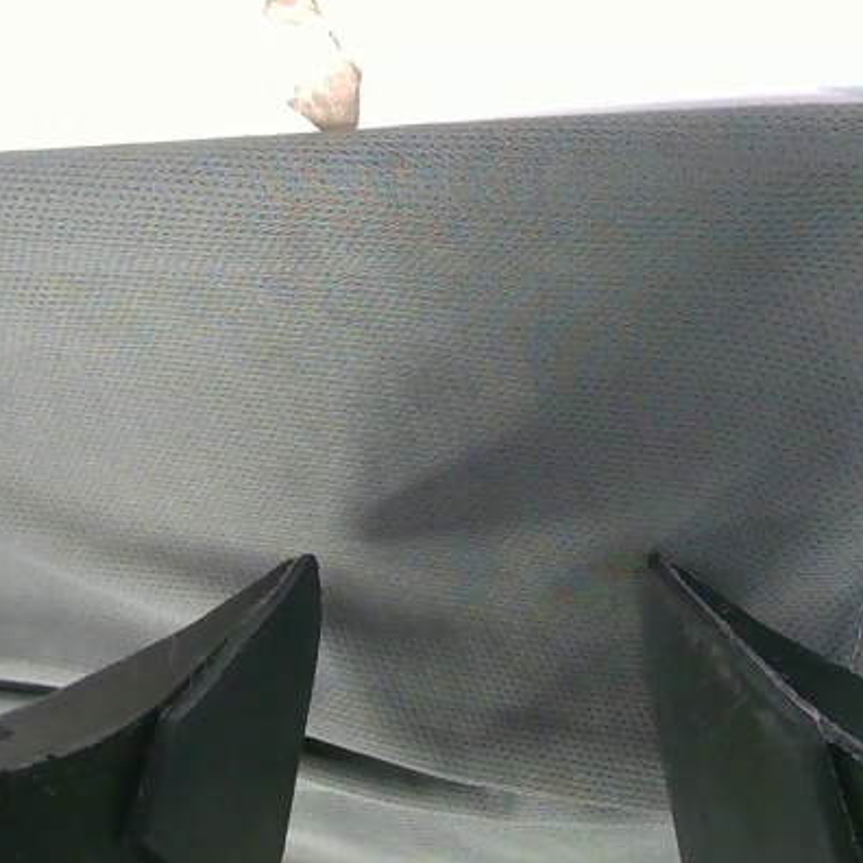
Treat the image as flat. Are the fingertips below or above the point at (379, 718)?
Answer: above
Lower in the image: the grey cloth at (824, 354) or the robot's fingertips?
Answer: the robot's fingertips
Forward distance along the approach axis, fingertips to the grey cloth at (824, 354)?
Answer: around 1.1 centimeters
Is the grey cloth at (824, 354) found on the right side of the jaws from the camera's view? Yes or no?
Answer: yes
